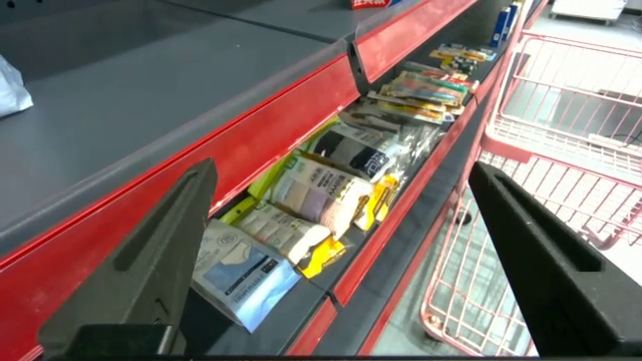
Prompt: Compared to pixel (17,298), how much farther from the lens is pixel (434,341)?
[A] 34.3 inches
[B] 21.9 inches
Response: A

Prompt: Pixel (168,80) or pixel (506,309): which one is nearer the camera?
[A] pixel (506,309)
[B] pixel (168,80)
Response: B

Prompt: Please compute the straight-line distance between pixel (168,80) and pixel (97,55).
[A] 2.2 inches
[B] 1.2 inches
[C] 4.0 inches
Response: C

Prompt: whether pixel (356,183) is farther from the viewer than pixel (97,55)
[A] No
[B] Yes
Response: B

